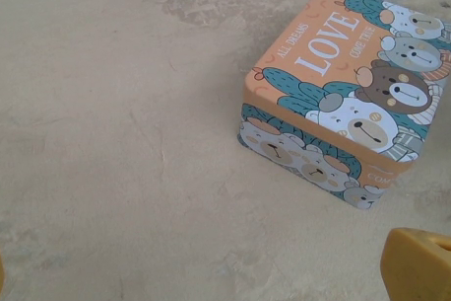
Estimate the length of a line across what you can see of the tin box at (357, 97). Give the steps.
Physical span: about 12.8 cm
Endpoints: (259, 60), (430, 125)
Span in the image = sqrt((430 - 259)^2 + (125 - 60)^2) = 183 px
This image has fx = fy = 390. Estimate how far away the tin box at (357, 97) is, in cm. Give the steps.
Distance from the camera = focal length * physical span / span in the image = 390 * 12.8 / 183 = 27.3 cm
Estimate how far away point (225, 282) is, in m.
0.268
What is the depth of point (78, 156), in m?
0.336
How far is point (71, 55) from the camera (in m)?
0.420
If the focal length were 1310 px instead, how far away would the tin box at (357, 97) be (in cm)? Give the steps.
Distance from the camera = focal length * physical span / span in the image = 1310 * 12.8 / 183 = 91.6 cm
